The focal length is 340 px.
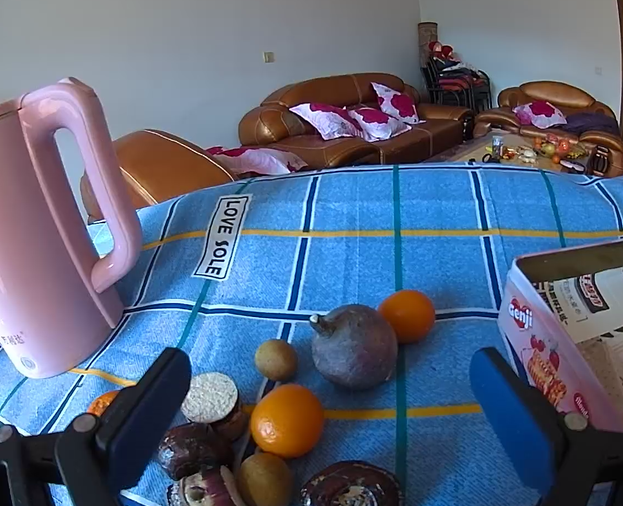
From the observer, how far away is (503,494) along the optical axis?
10.5cm

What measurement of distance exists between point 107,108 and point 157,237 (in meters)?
1.892

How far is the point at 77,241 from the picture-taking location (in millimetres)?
222

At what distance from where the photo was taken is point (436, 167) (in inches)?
11.92

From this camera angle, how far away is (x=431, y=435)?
145 millimetres

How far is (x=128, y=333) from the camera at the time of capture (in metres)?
0.247

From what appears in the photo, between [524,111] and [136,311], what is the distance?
11.245 feet

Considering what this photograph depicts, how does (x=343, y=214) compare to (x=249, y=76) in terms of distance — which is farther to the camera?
(x=249, y=76)

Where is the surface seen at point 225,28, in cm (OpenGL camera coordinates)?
(-63.8, 159.9, -197.5)

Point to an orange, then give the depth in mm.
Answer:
(407, 316), 195 mm

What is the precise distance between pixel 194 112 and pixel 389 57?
234.6cm

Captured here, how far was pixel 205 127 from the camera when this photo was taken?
7.029 feet

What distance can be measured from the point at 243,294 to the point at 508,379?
0.213 meters

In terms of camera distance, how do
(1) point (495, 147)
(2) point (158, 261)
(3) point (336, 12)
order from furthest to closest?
(3) point (336, 12) → (1) point (495, 147) → (2) point (158, 261)

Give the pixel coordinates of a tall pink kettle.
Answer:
(25, 230)

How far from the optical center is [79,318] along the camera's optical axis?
0.731ft

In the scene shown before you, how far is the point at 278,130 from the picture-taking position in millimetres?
2149

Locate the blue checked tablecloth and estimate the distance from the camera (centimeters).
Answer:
[350,219], 28.9 centimeters

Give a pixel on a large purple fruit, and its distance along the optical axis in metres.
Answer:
(354, 346), 0.164 metres

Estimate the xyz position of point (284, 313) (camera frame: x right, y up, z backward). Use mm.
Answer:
(-20, -44, -243)

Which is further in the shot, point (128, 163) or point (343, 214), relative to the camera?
point (128, 163)
